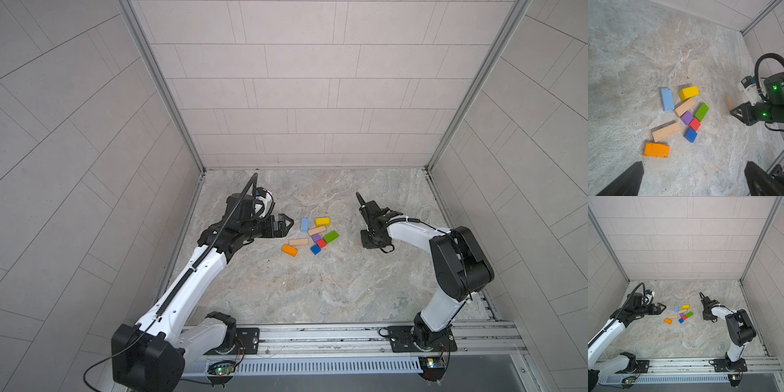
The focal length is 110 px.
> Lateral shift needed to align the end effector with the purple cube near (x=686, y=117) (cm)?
left 1.9
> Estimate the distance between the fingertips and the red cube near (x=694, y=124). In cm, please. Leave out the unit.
24.6
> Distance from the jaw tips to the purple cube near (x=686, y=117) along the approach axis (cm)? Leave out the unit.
21.8
